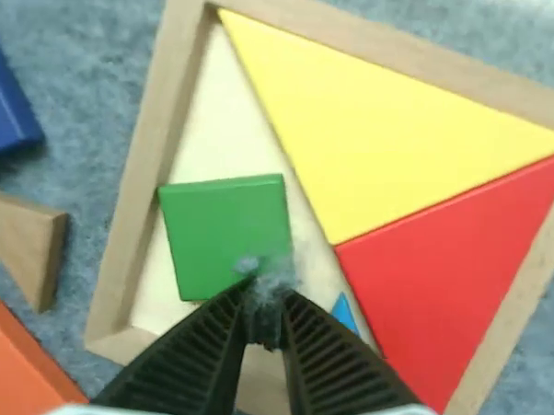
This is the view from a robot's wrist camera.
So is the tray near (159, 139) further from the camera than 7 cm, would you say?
yes
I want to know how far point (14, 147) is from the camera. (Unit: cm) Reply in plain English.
The depth is 12.2 cm.
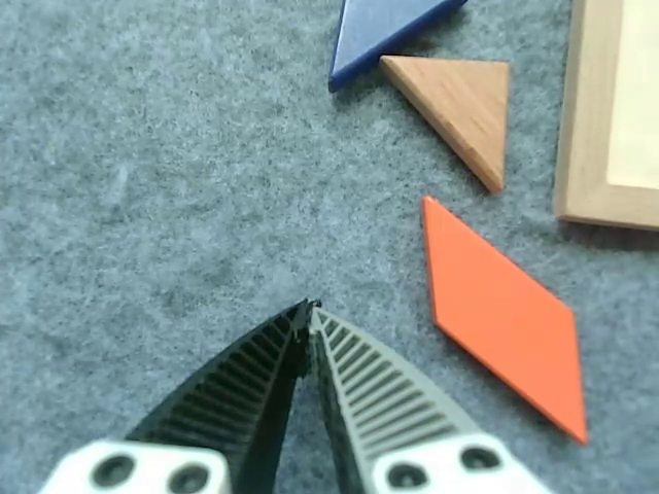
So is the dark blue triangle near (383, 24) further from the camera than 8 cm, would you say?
yes
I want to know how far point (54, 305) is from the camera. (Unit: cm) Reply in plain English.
The depth is 13.5 cm.
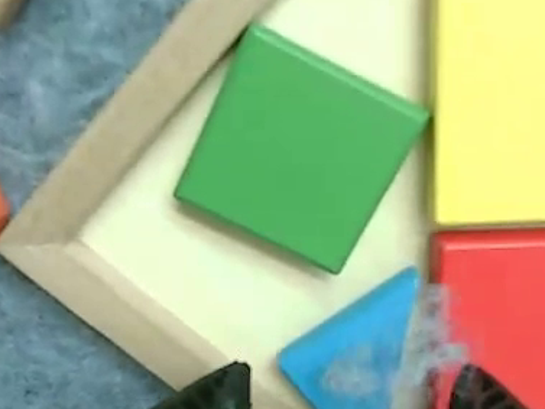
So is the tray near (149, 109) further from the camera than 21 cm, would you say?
no
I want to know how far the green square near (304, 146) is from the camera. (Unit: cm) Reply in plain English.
The depth is 12.0 cm.
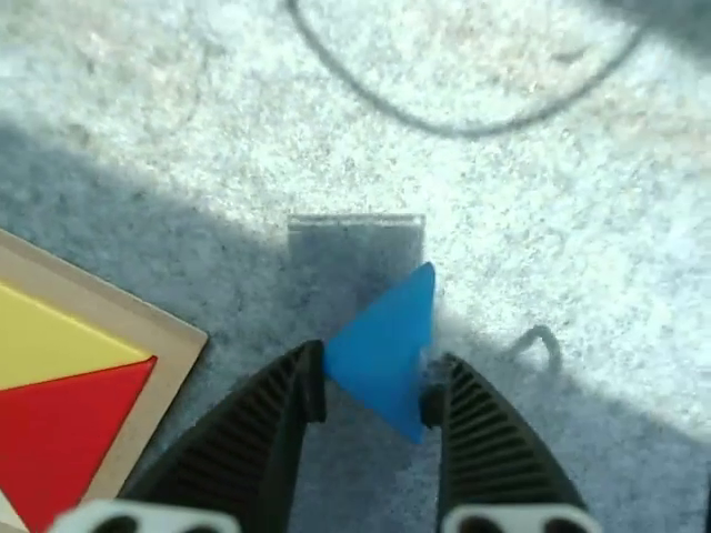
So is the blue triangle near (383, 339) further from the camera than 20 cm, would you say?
no
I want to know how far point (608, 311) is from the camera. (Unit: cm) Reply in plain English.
The depth is 14.9 cm.
